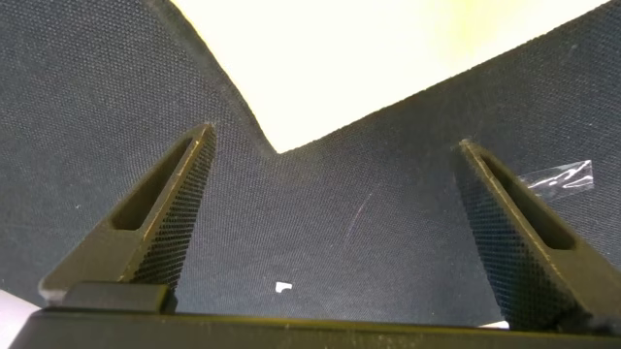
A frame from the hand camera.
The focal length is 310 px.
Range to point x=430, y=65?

approx. 14.0 cm

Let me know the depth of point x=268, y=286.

approx. 26.5 cm

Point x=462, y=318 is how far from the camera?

approx. 27.8 cm

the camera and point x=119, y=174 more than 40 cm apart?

no

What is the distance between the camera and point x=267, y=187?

approx. 19.7 cm

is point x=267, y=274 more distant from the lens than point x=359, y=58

yes

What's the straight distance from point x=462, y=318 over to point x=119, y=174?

approx. 29.9 cm

